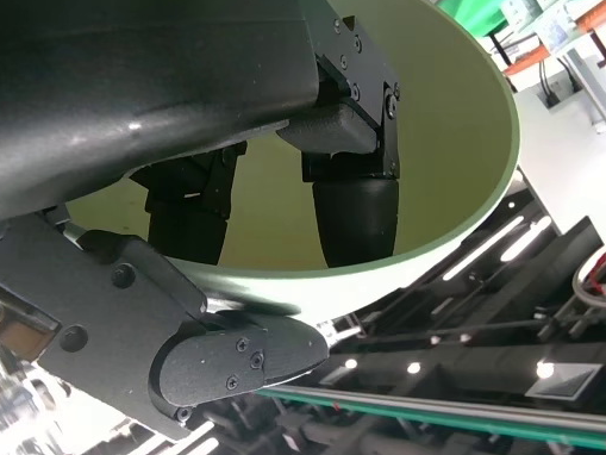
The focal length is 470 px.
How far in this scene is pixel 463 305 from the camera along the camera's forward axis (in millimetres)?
5820

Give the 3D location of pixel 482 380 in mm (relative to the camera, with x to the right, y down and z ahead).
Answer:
(1788, 1523, 4498)

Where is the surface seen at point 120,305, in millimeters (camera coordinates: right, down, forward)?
(-33, 14, 87)

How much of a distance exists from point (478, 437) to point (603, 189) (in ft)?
10.995

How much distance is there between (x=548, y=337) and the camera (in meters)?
4.543

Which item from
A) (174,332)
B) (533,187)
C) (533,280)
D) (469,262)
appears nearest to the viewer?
(174,332)

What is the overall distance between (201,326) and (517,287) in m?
5.739

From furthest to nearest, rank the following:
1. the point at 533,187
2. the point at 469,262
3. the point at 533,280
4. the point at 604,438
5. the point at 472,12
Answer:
1. the point at 469,262
2. the point at 533,280
3. the point at 604,438
4. the point at 533,187
5. the point at 472,12

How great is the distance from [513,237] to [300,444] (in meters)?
3.720

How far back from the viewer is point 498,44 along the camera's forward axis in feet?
2.870

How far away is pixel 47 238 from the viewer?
0.074 meters

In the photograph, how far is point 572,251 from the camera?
16.743 ft

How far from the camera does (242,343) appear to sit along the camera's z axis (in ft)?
0.358

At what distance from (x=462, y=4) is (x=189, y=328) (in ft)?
2.561

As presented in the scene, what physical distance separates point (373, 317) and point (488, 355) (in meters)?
2.161

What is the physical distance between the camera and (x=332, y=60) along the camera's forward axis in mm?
105

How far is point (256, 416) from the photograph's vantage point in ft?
21.349

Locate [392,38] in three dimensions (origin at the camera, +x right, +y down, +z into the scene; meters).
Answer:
(0.042, -0.088, 0.217)

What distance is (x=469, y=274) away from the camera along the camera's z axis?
6.109 m

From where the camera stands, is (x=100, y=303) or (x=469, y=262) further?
(x=469, y=262)

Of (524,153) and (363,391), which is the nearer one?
(524,153)

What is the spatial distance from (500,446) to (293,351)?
4.257m

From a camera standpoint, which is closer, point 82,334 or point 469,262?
point 82,334
